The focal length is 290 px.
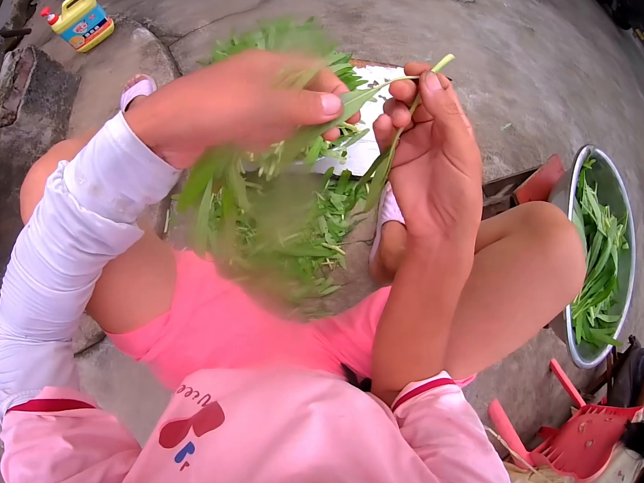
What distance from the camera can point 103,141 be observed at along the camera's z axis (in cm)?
11.2

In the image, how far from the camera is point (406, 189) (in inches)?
8.02

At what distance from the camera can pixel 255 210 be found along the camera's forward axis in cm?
61.3

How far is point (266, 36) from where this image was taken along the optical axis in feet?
1.59

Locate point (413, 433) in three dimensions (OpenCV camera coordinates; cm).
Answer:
(9.0, 16.9, 20.7)

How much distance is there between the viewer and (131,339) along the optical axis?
0.24 meters

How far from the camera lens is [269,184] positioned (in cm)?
61.7

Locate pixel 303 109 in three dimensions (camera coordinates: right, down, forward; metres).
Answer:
(-0.008, -0.074, 0.149)

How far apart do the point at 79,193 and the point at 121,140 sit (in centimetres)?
4.0

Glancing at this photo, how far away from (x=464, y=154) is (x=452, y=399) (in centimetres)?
23.0

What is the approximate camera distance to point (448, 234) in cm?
18.6

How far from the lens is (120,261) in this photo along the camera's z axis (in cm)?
23.4

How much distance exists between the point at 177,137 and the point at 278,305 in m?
0.53

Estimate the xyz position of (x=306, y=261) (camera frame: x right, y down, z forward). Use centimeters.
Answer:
(-3.4, 4.4, 63.8)

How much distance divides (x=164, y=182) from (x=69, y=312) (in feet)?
0.40

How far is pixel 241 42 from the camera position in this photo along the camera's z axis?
0.48m
